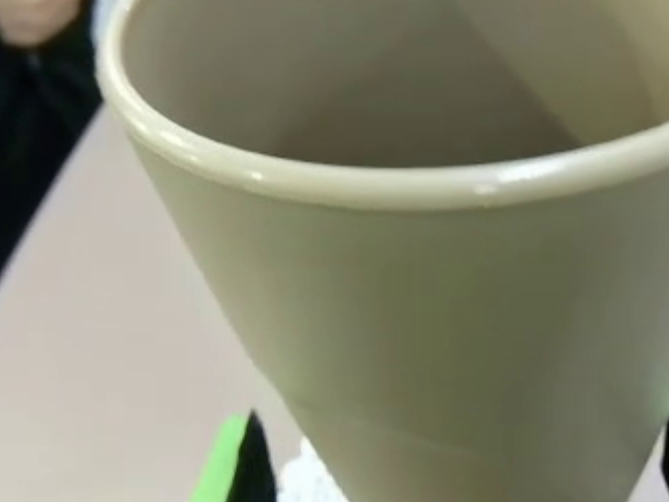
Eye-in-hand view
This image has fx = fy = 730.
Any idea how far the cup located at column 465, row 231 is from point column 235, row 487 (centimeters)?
Around 7.5cm.

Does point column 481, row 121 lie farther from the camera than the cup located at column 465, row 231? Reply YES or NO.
YES.

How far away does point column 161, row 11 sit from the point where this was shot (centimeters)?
Around 9.3cm.

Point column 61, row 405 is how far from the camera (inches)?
Around 9.7in.

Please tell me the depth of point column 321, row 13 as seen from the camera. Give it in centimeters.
Around 11.9cm.

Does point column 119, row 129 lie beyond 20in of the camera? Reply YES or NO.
NO.

